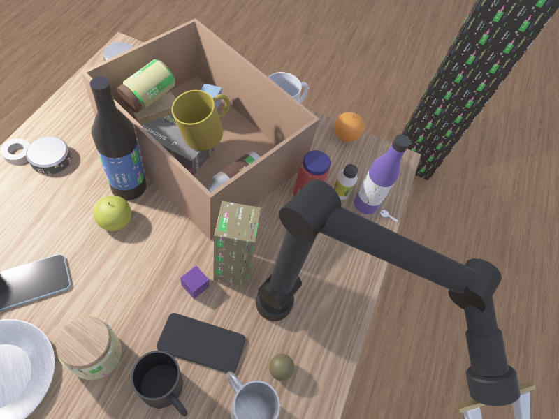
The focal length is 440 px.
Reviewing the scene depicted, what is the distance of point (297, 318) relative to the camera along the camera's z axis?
0.865 metres

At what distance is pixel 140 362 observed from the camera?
2.290 ft

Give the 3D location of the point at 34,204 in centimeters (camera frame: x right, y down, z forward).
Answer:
(-51.3, -1.1, 91.4)

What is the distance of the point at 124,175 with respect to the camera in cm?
87.2

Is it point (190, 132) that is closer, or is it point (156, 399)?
point (156, 399)

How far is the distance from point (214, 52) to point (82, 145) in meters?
0.376

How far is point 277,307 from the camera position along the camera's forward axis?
30.74 inches

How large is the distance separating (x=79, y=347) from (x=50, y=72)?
6.689 ft

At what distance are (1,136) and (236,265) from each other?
1.790 metres

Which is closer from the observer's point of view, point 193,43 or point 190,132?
point 190,132

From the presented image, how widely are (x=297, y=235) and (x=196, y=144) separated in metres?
0.465

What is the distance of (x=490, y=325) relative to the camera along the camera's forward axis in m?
0.637

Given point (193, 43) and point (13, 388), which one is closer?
point (13, 388)

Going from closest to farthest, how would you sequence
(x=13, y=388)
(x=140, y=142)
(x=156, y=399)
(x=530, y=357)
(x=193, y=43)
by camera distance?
(x=156, y=399) → (x=13, y=388) → (x=140, y=142) → (x=193, y=43) → (x=530, y=357)

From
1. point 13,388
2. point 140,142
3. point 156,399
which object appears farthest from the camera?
point 140,142

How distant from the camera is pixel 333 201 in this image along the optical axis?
54.5 centimetres

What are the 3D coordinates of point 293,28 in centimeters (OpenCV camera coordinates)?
(9.0, -113.0, 272.9)

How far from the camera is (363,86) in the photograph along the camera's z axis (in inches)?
100.27

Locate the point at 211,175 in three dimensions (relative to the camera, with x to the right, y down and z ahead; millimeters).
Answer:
(-157, -78, 1007)

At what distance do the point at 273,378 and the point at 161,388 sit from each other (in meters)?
0.200

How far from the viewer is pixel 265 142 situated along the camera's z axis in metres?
1.079

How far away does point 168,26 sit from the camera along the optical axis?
2.584m

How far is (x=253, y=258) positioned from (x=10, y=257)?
476 millimetres
